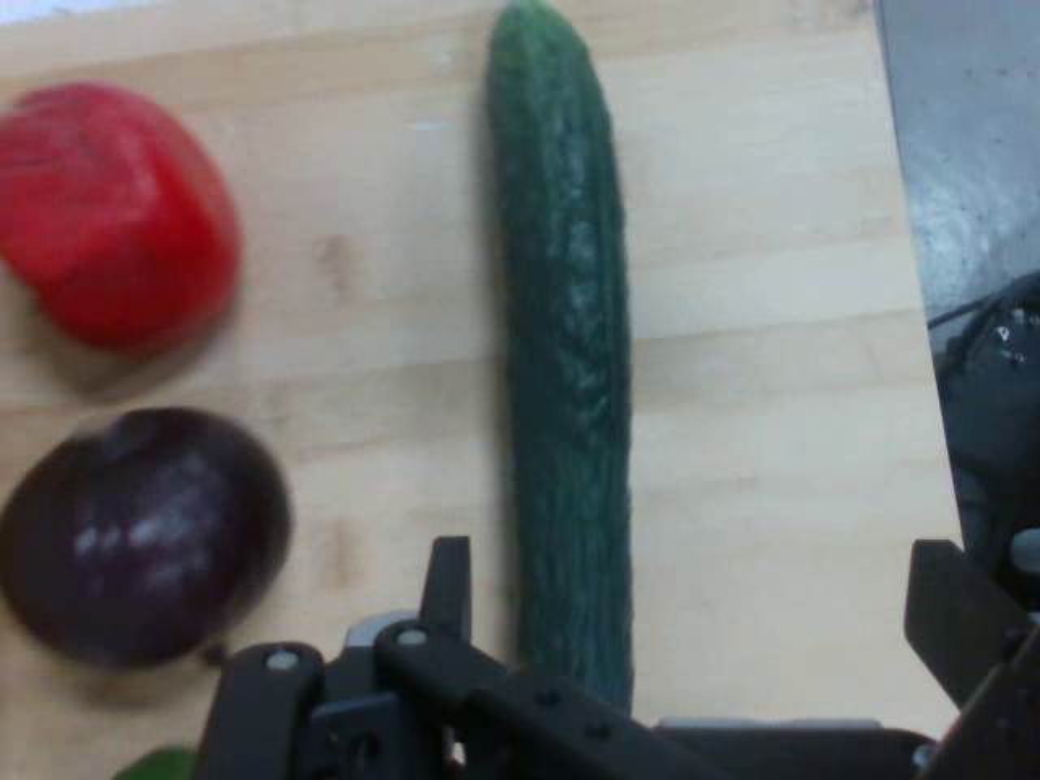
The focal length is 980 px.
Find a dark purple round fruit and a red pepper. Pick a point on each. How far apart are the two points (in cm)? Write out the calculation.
Dark purple round fruit: at (148, 538), depth ≈ 25.5 cm
Red pepper: at (114, 212), depth ≈ 27.2 cm
Difference in the image plane ≈ 8.9 cm
Depth difference = 27.2 − 25.5 = 1.7 cm
Total distance = √(difference in the image plane² + depth difference²) = √(8.9² + 1.7²) = 9.1 cm
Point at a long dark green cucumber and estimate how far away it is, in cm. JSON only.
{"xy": [564, 324], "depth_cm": 28.8}
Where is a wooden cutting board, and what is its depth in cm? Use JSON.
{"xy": [764, 408], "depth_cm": 31.8}
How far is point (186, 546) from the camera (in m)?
0.258
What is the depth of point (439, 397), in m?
0.325
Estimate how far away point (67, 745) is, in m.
0.319
